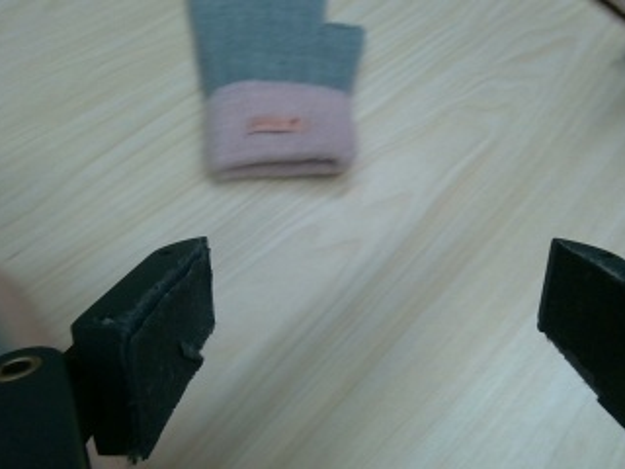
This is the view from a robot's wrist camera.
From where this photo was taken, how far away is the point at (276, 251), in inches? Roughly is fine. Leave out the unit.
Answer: 8
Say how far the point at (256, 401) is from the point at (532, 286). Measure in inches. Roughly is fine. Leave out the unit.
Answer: 6
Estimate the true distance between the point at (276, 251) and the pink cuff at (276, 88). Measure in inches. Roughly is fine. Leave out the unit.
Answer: 4
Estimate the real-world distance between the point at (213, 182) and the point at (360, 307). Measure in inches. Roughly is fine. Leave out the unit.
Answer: 4
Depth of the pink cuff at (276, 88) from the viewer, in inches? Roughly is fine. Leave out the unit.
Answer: 9
